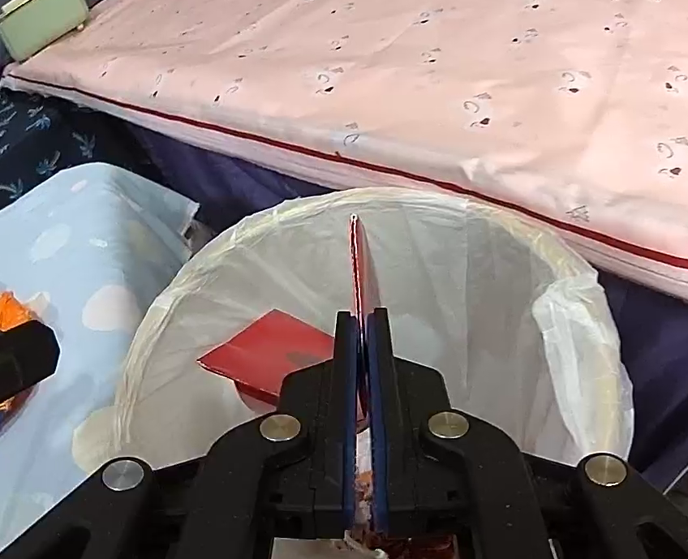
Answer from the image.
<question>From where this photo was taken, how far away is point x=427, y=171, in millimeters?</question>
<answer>274 mm.</answer>
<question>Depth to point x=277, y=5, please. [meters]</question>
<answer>0.535 m.</answer>
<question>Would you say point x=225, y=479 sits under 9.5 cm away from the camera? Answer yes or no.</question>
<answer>Yes.</answer>
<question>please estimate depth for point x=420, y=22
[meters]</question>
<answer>0.406 m.</answer>
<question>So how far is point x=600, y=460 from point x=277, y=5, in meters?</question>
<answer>0.599 m.</answer>
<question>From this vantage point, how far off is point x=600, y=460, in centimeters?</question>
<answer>7.0 cm.</answer>
